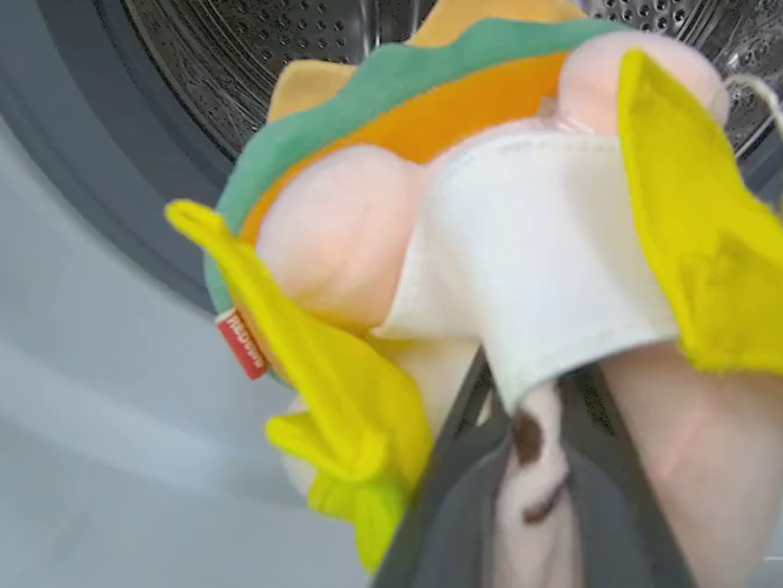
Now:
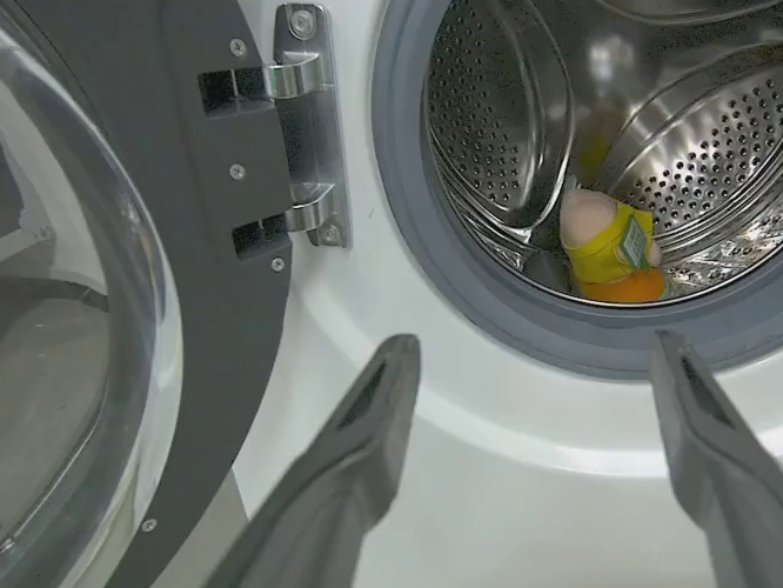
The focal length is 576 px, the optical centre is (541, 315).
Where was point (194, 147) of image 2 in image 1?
out of view
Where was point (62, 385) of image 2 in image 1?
out of view
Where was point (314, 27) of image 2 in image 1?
out of view
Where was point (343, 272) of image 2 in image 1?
out of view
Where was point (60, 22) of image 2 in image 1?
out of view
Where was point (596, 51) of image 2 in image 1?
out of view
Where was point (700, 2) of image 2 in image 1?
out of view
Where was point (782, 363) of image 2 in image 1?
hidden
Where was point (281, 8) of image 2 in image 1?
out of view
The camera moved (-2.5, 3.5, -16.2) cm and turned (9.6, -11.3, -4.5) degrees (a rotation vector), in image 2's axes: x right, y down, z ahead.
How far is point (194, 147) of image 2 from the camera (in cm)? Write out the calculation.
Same point in image 1: out of view, so can't triangulate
Depth by eye ≈ 26.3 cm
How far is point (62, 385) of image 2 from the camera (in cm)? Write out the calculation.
Same point in image 1: out of view, so can't triangulate
Depth by eye ≈ 25.2 cm
